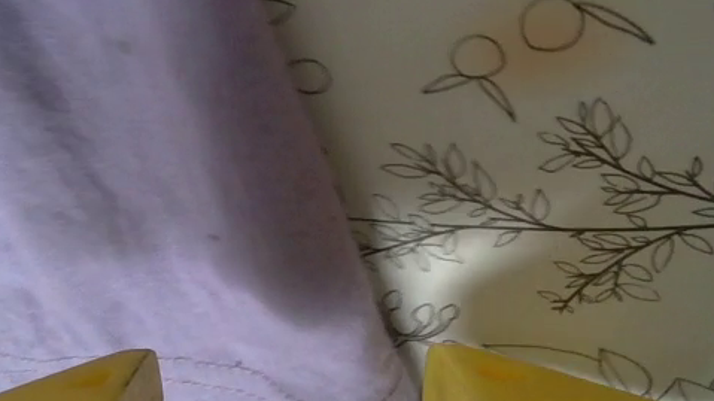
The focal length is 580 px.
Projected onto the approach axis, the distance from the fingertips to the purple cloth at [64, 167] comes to 1.0 inches.
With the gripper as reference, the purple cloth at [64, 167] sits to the left.
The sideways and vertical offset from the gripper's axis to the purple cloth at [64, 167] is 1.6 inches left and 0.9 inches up.
